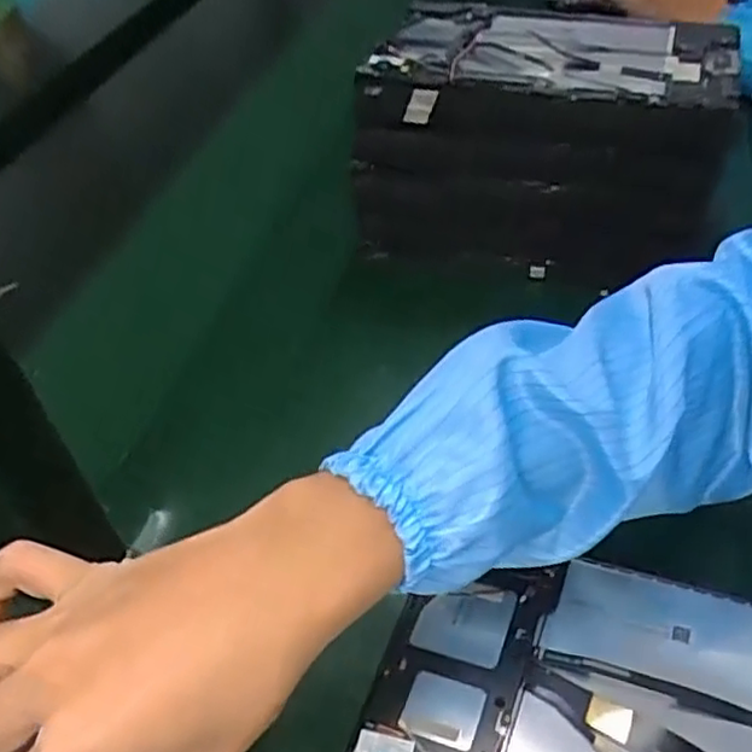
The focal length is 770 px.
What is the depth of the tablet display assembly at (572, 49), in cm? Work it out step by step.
Edges: (376, 47), (740, 76)
Actual size ≈ 24.7 cm
Size in pixels = √((740 - 376)² + (76 - 47)²) = 365 px
Depth = focal length · actual size / size in pixels = 770 · 24.7 / 365 = 52.1 cm
